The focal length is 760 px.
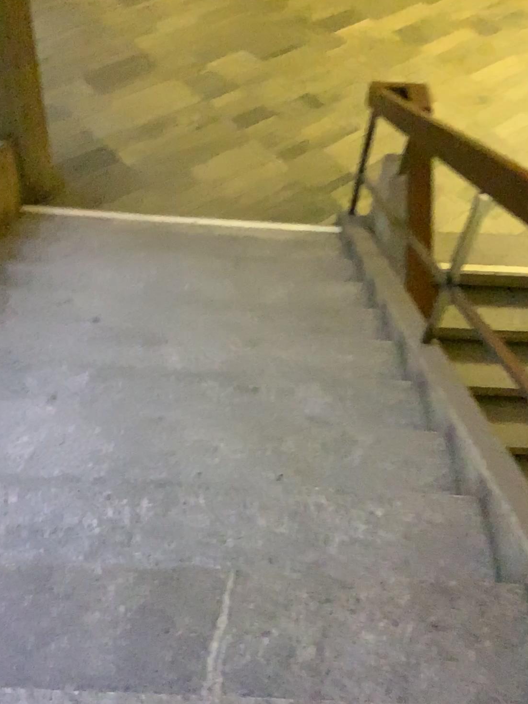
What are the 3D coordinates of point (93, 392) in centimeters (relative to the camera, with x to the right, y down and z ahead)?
(-57, 14, 256)

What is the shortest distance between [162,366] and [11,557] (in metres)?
1.12

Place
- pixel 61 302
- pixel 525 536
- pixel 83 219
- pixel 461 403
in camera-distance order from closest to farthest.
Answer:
1. pixel 525 536
2. pixel 461 403
3. pixel 61 302
4. pixel 83 219

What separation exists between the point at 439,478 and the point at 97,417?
3.52ft

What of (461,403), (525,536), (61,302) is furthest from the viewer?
(61,302)

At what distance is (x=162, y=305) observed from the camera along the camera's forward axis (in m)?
3.31

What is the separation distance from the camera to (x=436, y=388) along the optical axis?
2.76 metres

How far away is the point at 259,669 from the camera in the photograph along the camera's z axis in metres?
1.61

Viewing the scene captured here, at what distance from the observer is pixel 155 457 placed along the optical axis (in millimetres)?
2222

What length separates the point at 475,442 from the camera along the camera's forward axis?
2.29 m

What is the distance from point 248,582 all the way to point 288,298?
195 centimetres

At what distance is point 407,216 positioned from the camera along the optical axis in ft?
13.0

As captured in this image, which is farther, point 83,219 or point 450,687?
point 83,219

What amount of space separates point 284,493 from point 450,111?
3.29 m

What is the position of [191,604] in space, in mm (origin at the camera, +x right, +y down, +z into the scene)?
(-163, 566, 1698)

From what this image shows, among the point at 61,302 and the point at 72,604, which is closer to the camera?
the point at 72,604

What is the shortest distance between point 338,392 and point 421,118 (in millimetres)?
1138

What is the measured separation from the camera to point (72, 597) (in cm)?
168

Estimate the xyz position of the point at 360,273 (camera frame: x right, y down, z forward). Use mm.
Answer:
(492, -400, 3917)

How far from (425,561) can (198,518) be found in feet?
1.94

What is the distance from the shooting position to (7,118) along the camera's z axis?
4134mm

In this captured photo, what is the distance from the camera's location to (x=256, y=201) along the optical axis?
191 inches
